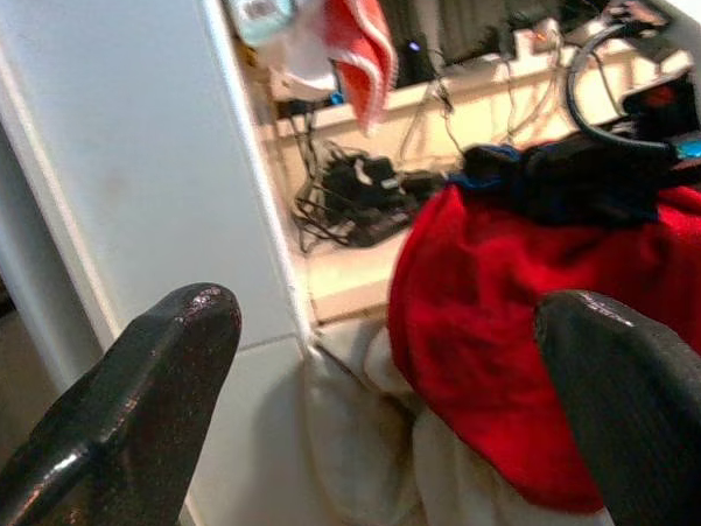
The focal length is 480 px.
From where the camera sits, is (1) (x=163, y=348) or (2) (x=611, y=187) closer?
(1) (x=163, y=348)

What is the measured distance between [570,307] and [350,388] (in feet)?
0.978

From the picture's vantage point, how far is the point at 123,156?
0.331 metres

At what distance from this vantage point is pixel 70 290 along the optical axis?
1.158 ft

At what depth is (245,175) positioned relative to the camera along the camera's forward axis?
0.348m

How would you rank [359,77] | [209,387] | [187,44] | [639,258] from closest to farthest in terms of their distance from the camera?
[209,387] → [639,258] → [187,44] → [359,77]

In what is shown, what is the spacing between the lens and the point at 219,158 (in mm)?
341

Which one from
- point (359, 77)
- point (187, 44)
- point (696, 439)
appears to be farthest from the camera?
point (359, 77)

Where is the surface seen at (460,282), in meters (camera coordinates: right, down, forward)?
(0.066, 0.012, 0.290)

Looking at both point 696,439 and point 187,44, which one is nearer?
point 696,439

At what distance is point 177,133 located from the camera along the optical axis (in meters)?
0.333

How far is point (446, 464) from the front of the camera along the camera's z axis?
0.318 meters

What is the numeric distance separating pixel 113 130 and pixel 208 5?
0.106 meters

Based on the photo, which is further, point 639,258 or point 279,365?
point 279,365

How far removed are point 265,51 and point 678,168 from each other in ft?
1.081

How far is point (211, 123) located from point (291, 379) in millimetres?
212

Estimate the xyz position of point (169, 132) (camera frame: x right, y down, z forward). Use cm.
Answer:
(-12.7, -9.2, 33.1)

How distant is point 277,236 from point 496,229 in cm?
16.1

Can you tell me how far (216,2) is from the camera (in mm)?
321

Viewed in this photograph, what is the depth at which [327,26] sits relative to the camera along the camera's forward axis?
0.445 metres

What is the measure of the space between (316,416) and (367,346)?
0.252 ft

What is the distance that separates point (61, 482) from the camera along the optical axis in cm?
5.3

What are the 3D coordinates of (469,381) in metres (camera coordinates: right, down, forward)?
(0.070, 0.071, 0.283)
